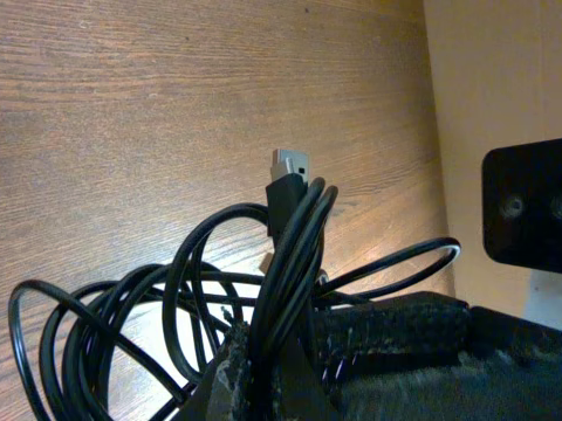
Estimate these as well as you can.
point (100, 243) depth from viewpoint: 27.9 cm.
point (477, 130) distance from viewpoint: 78.5 cm.
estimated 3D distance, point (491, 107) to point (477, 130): 5.0 cm.
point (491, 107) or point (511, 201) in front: Point (511, 201).
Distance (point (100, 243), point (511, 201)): 26.1 cm.
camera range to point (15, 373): 23.6 cm.
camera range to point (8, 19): 23.9 cm.
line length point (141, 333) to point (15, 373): 8.7 cm.
